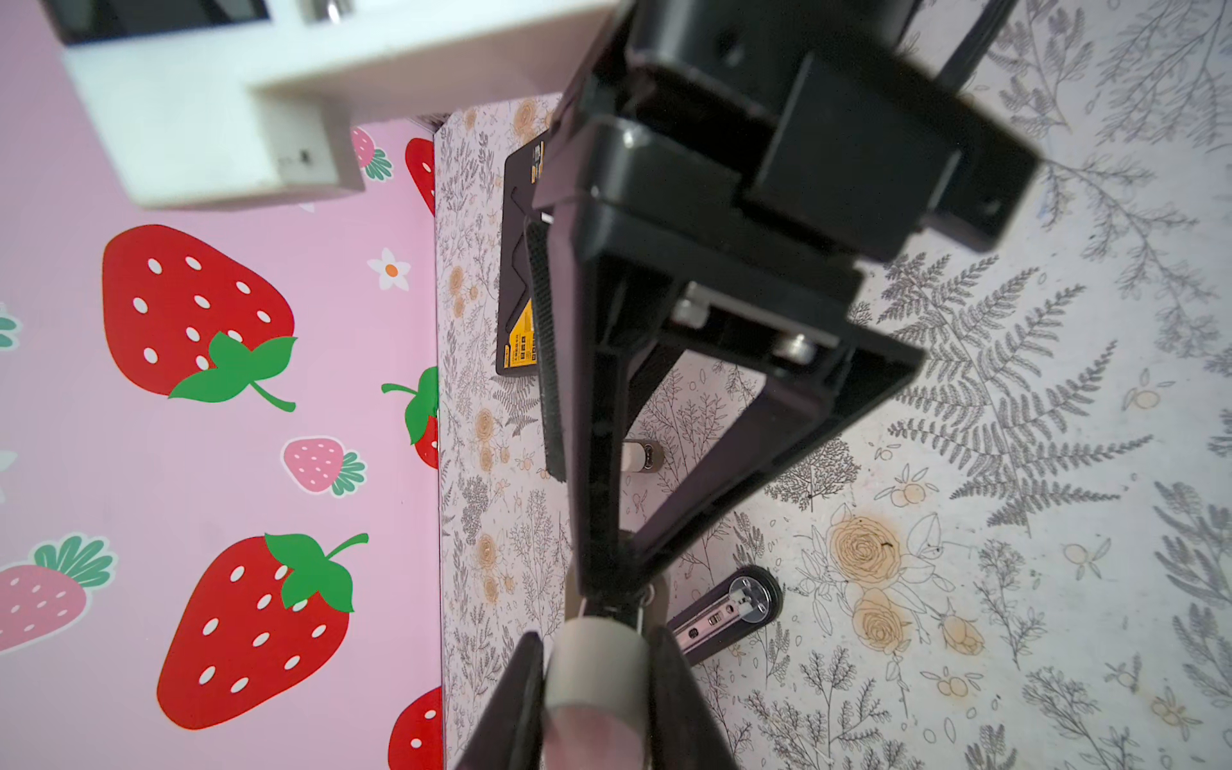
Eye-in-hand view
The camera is 31.4 centimetres above the table.
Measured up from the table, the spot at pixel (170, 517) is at 27.4 centimetres.
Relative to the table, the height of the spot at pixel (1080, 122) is 0.0 centimetres.
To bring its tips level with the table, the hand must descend 24.2 centimetres.
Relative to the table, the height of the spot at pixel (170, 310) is 28.6 centimetres.
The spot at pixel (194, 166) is 30.9 centimetres above the table.
